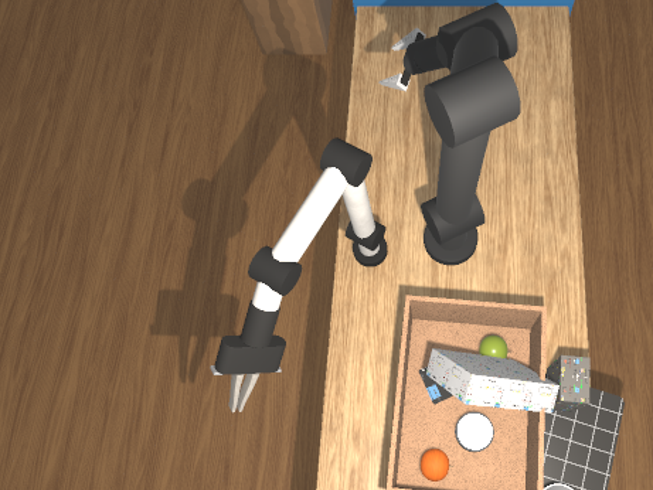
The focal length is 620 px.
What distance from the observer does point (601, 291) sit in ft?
6.864

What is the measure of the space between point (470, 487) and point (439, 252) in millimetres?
541

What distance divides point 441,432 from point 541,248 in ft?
1.674

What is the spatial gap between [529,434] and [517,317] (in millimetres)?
254

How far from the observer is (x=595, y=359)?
6.609 feet

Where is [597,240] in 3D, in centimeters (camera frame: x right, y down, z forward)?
(98.1, -1.9, 216.0)

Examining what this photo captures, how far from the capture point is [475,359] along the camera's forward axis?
128.2cm

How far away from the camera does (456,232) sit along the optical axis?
1.352 metres

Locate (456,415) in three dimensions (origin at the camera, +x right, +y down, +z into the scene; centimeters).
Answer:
(29.7, 38.7, 138.0)

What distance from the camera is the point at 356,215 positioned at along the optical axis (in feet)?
4.236

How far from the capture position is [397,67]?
68.64 inches

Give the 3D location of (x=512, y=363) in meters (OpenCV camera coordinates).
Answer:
(0.407, 0.259, 1.320)

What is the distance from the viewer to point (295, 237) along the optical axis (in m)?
1.107

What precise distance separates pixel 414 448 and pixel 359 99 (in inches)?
36.68

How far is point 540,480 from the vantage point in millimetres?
1152

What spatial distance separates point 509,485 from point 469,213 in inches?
23.57

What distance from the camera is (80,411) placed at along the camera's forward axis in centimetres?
224.5
